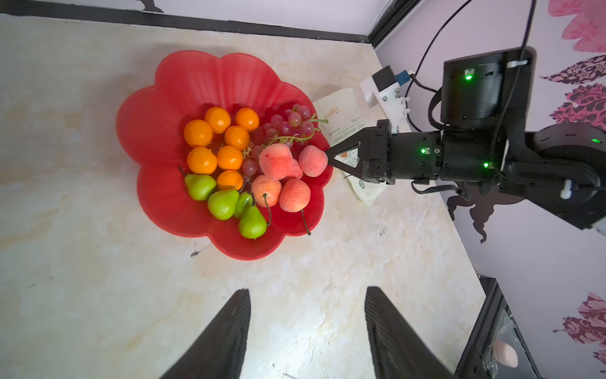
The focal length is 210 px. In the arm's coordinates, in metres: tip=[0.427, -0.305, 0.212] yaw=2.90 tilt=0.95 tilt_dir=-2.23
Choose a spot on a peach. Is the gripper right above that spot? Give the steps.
Peach: at (313, 161)
Spot straight below the gripper: (222, 283)
Offset right in the image: about 0.091 m
Offset up in the image: about 0.146 m
Image right, in the arm's axes = (cos(yaw), sin(yaw)) = (cos(2.90), sin(2.90)) = (-0.971, 0.239)
Image up, in the arm's axes = (-sin(yaw), cos(yaw)) = (-0.239, -0.971)
Move = offset right * image right + offset up * image up = 0.091 * (-0.971, 0.239) + 0.146 * (-0.239, -0.971) = (-0.123, -0.120) m
Goal = tip + move = (0.427, -0.305) + (-0.123, -0.120) = (0.304, -0.425) m
Length of the move = sqrt((-0.123)^2 + (-0.120)^2) = 0.172 m
Lined up (within 0.02 m)? 0.172 >= 0.02, so no
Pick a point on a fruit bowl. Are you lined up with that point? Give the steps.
Fruit bowl: at (170, 98)
Spot straight below the gripper: (222, 283)
Offset right in the image: about -0.088 m
Offset up in the image: about 0.187 m
Image right, in the arm's axes = (cos(yaw), sin(yaw)) = (cos(2.90), sin(2.90)) = (-0.971, 0.239)
Image up, in the arm's axes = (-sin(yaw), cos(yaw)) = (-0.239, -0.971)
Move = offset right * image right + offset up * image up = -0.088 * (-0.971, 0.239) + 0.187 * (-0.239, -0.971) = (0.041, -0.203) m
Goal = tip + move = (0.427, -0.305) + (0.041, -0.203) = (0.468, -0.508) m
Length of the move = sqrt(0.041^2 + (-0.203)^2) = 0.207 m
Lined up (within 0.02 m)? 0.207 >= 0.02, so no
